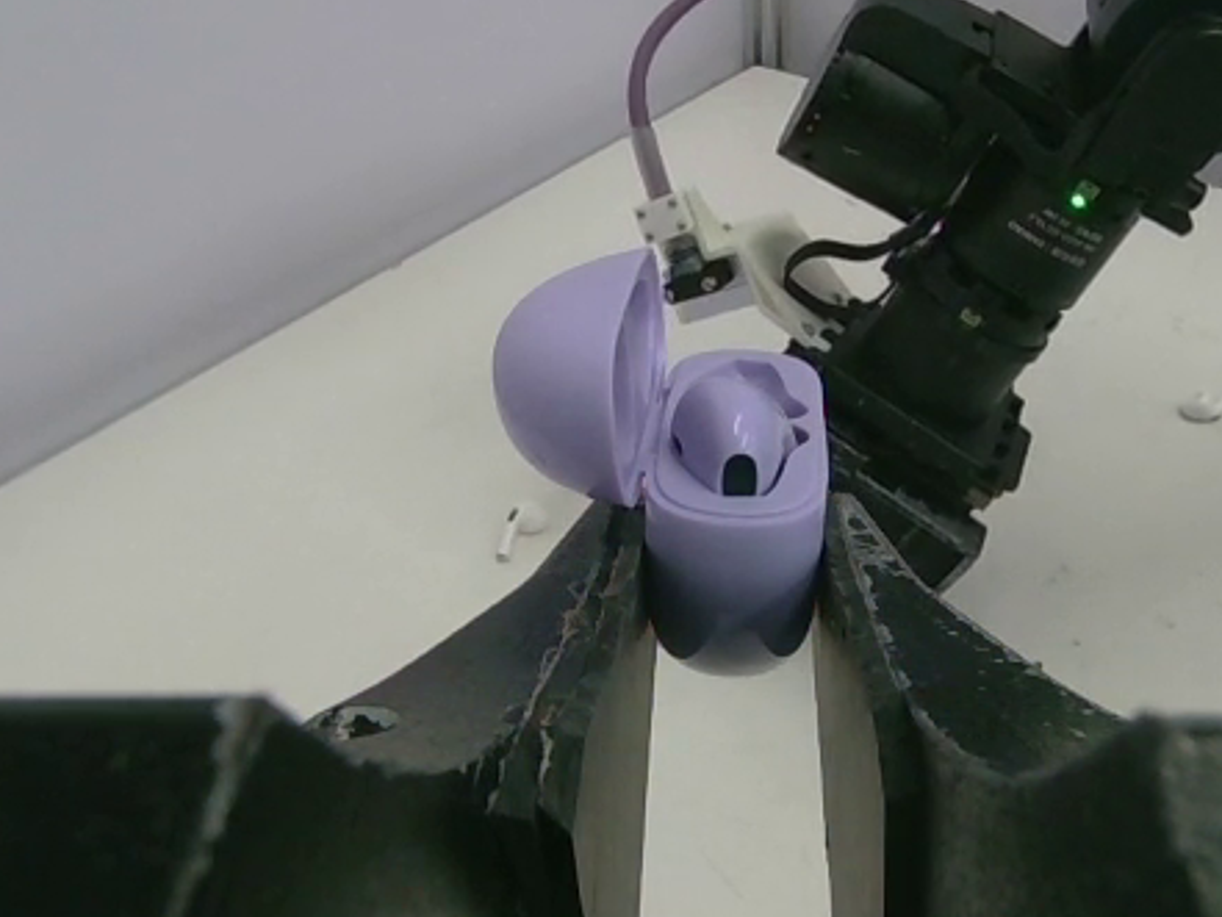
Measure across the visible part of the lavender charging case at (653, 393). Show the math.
True span ≈ 4.8 cm
Edges: (565, 275), (810, 604)
Span in the image = √((810 - 565)² + (604 - 275)²) = 410 px
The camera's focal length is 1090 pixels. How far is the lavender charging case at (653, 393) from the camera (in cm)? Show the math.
Depth = focal length · true span / span in the image = 1090 · 4.8 / 410 = 12.8 cm
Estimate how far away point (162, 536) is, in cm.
52.5
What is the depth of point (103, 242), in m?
0.58
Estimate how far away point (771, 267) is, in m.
0.42
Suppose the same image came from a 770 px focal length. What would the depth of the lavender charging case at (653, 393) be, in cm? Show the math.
Depth = focal length · true span / span in the image = 770 · 4.8 / 410 = 9.0 cm
